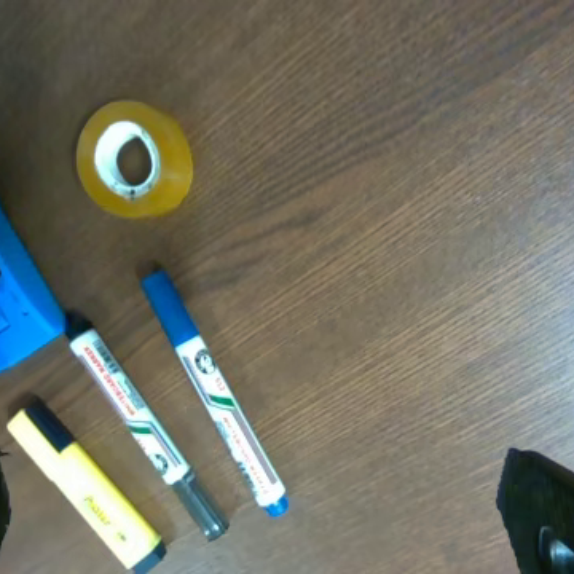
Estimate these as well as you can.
<question>Which direction, right or left, must x grow across the image so that the blue marker at pixel 158,287 gets a smaller x than the highlighter at pixel 45,439?</question>
<answer>left</answer>
<question>Of the two upright gridlines in a rule-of-thirds overlay, which one, right or left, is more distant from the blue marker at pixel 158,287?</question>
<answer>right</answer>
<question>Would tapping the tape roll at pixel 126,121 from the left move it closer to the middle of the image?</question>
<answer>yes</answer>
